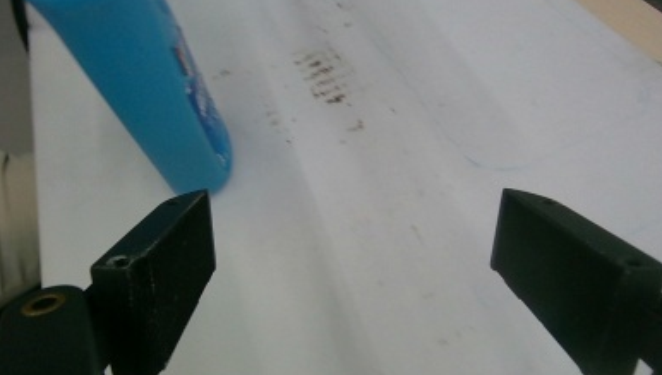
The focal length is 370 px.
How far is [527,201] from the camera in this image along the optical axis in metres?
0.089

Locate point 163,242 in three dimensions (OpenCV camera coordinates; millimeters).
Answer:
(-33, 11, 72)

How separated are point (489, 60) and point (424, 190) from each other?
0.149 meters

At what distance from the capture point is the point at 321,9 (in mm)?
366

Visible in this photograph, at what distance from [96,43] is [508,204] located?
162 millimetres

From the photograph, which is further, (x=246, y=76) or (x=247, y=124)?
(x=246, y=76)

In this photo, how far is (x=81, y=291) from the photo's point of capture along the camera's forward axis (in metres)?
0.064

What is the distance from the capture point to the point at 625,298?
6.6 cm

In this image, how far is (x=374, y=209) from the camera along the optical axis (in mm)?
258

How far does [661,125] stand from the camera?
11.53 inches

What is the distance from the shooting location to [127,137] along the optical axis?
29.0cm

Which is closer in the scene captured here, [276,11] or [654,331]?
[654,331]

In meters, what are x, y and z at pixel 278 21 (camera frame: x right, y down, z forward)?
(-0.051, -0.161, 0.358)

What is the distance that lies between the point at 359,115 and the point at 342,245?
0.364ft

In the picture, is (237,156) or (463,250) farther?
(237,156)

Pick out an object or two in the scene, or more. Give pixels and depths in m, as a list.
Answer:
- bottle (129, 79): 0.165 m

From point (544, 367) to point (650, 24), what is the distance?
36.7cm

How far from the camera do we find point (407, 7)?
1.203ft
